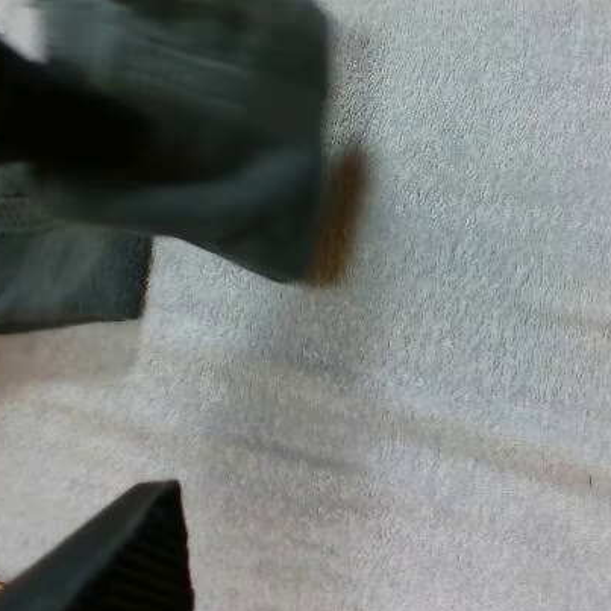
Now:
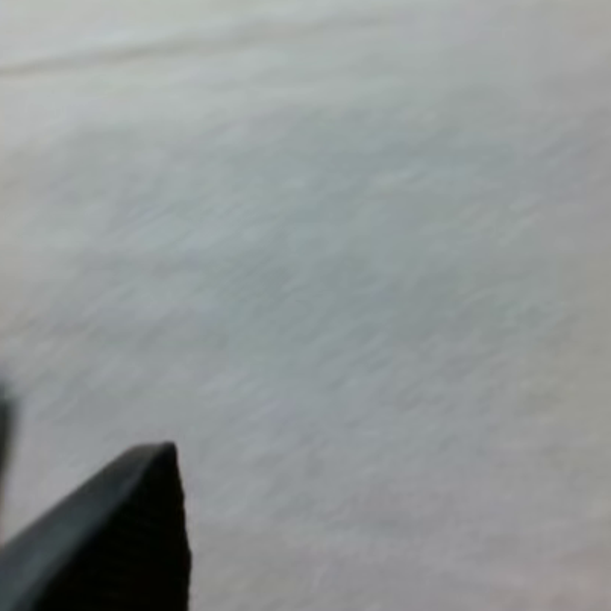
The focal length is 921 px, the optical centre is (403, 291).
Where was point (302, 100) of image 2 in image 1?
out of view
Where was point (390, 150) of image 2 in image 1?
out of view
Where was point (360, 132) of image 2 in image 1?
out of view
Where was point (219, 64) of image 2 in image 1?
out of view
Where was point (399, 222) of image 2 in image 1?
out of view
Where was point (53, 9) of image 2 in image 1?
out of view
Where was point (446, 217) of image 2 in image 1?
out of view
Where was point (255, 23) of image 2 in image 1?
out of view
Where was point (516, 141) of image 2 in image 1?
out of view
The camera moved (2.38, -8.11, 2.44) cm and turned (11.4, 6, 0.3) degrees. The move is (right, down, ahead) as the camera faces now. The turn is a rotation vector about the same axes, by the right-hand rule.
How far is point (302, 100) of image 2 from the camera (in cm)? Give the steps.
Match in image 1: out of view, so can't triangulate
Estimated depth ≈ 59.5 cm
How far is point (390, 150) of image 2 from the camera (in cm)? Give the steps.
Match in image 1: out of view, so can't triangulate
Estimated depth ≈ 55.0 cm
